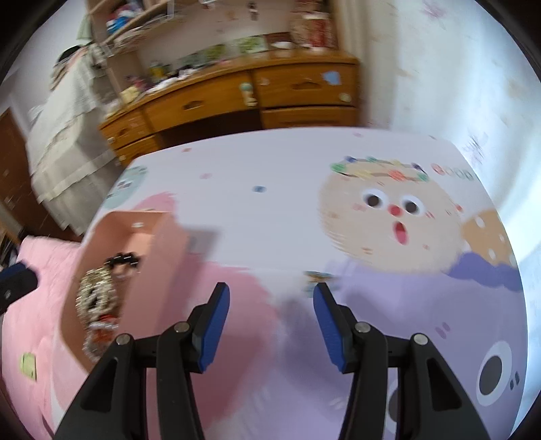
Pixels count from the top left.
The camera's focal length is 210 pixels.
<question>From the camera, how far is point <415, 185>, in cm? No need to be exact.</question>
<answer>20 centimeters</answer>
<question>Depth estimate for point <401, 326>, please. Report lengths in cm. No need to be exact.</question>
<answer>13 centimeters</answer>
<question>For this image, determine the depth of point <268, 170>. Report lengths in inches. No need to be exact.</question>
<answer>10 inches</answer>
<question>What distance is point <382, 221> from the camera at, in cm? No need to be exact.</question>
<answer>18 centimeters</answer>
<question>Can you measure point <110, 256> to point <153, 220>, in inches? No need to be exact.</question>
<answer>4 inches</answer>
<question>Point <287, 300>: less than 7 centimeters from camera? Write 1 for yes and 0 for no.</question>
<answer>0</answer>
